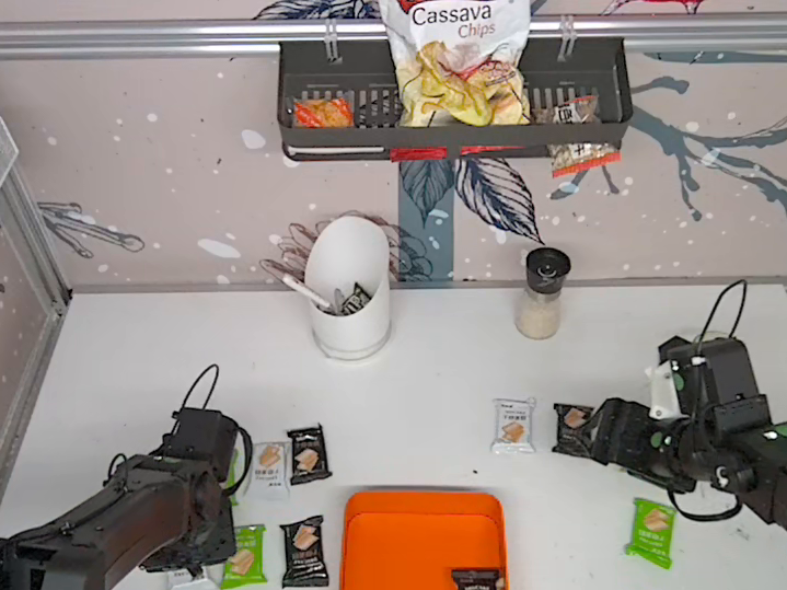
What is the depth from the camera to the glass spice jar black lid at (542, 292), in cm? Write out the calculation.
Real size ~ 13.5 cm
Opposite edges: (534, 338), (550, 246)
Apparent size = sqrt((550 - 534)**2 + (338 - 246)**2) = 93 px
Focal length ~ 800 px
Distance from the camera = focal length * real size / apparent size = 800 * 13.5 / 93 = 116.1 cm
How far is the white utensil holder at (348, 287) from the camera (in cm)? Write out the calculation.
Real size ~ 19.6 cm
Opposite edges: (348, 216), (348, 358)
Apparent size = 358 - 216 = 142 px
Distance from the camera = focal length * real size / apparent size = 800 * 19.6 / 142 = 110.4 cm
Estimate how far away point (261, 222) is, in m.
1.193
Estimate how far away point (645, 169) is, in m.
1.147
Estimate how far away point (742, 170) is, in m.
1.157
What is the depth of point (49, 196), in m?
1.147
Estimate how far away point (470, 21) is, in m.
0.844
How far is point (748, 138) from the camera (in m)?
1.114
